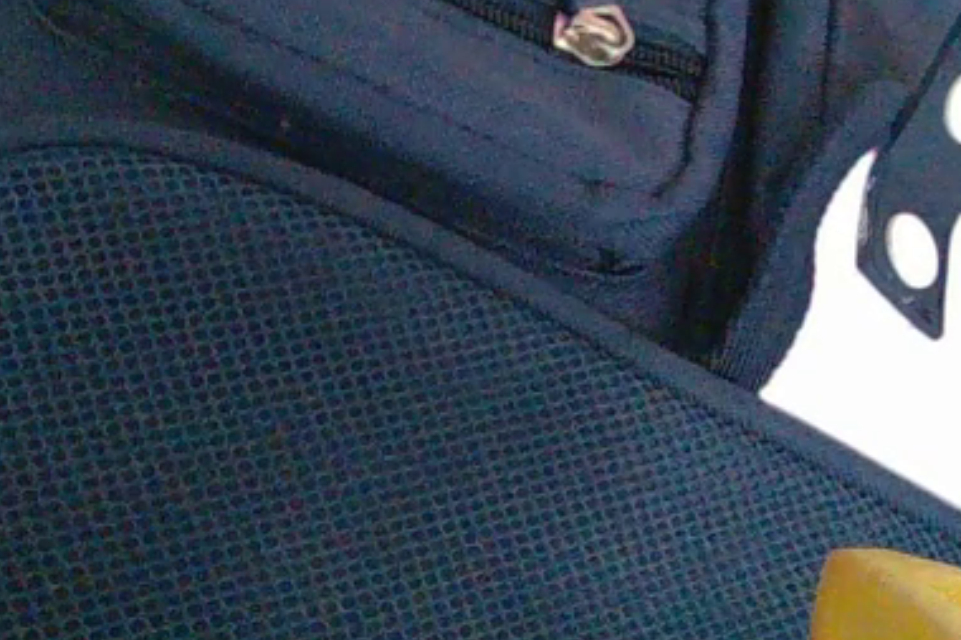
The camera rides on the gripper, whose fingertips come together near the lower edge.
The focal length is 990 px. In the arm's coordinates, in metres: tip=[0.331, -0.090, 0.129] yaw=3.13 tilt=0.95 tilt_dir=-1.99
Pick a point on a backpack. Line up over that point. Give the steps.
Backpack: pixel (322, 474)
Where the gripper would land: (294, 618)
Gap right in the picture ≈ 0.003 m
Gap up in the picture ≈ 0.017 m
Picture right, in the arm's axes = (cos(yaw), sin(yaw)) = (cos(3.13), sin(3.13)) = (-1.000, 0.012)
Picture up, in the arm's axes = (-sin(yaw), cos(yaw)) = (-0.012, -1.000)
Move = gap right · picture right + gap up · picture up = 0.003 · (-1.000, 0.012) + 0.017 · (-0.012, -1.000) = (-0.003, -0.017) m
Target = tip + move = (0.331, -0.090) + (-0.003, -0.017) = (0.328, -0.107) m
Distance to move = √((-0.003)² + (-0.017)²) = 0.017 m
Already lined up (within 0.02 m)? 0.017 < 0.02, so yes
